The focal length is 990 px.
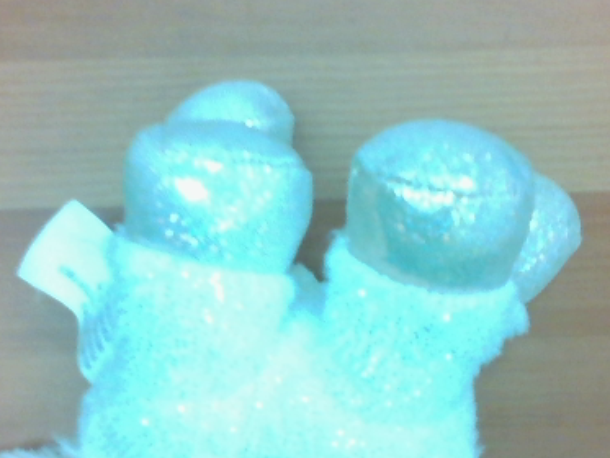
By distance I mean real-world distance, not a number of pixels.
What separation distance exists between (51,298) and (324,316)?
0.316 ft

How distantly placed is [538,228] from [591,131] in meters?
0.065

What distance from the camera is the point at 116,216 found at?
289mm

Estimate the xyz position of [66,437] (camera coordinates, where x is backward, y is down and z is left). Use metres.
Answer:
(-0.281, 0.059, 0.068)

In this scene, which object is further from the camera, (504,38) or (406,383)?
(504,38)

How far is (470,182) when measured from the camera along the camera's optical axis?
0.203 meters

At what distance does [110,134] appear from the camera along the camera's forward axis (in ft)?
0.957

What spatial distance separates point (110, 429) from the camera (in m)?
0.235

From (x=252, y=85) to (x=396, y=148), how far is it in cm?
6.5

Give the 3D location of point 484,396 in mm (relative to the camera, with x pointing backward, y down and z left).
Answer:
(-288, 49, -52)

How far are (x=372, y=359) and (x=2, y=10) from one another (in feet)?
0.522

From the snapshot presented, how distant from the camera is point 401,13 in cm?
30.0

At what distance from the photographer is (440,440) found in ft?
0.740

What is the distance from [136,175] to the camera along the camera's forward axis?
0.694ft

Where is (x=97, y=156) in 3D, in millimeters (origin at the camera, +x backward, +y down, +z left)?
(-291, -21, 61)

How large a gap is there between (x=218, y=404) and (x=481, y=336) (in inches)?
2.38

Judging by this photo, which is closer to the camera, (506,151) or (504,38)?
(506,151)

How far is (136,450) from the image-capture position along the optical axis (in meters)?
0.230

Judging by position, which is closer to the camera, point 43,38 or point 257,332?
point 257,332

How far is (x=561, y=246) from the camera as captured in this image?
0.841ft

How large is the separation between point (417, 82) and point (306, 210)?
3.58 inches
